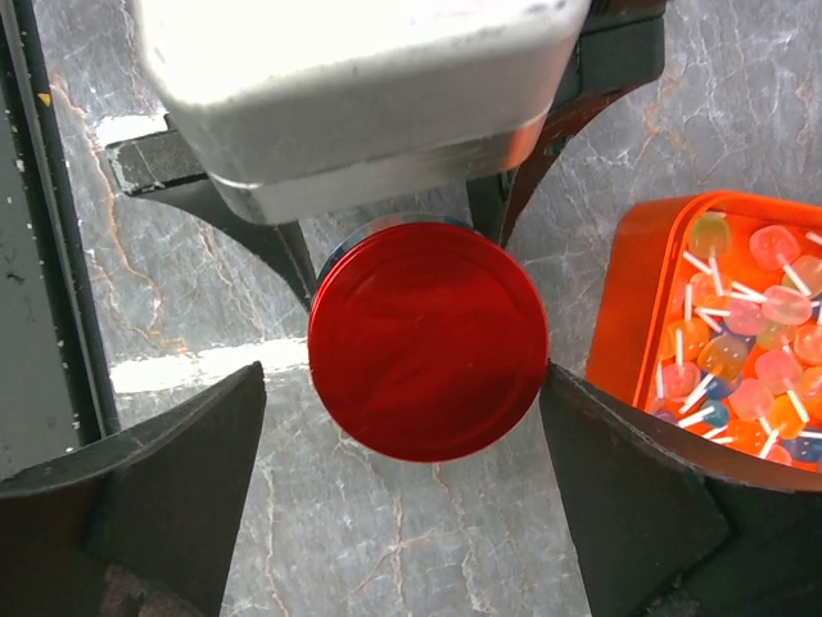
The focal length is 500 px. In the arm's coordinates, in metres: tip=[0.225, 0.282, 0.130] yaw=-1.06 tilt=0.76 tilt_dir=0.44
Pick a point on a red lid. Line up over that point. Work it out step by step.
Red lid: pixel (429, 324)
Spot straight below the gripper: (402, 379)
Offset right in the image: about 0.006 m
Offset up in the image: about 0.019 m
Image right, in the arm's axes = (cos(yaw), sin(yaw)) = (cos(-1.06), sin(-1.06)) = (0.489, -0.872)
Image up, in the arm's axes = (-sin(yaw), cos(yaw)) = (0.872, 0.489)
Move = offset right * image right + offset up * image up = 0.006 * (0.489, -0.872) + 0.019 * (0.872, 0.489) = (0.020, 0.004) m
Target = tip + move = (0.225, 0.282) + (0.020, 0.004) = (0.245, 0.286) m
Distance to move = sqrt(0.020^2 + 0.004^2) = 0.02040 m
Lined up before the move (within 0.02 m)? 0.02040 >= 0.02, so no
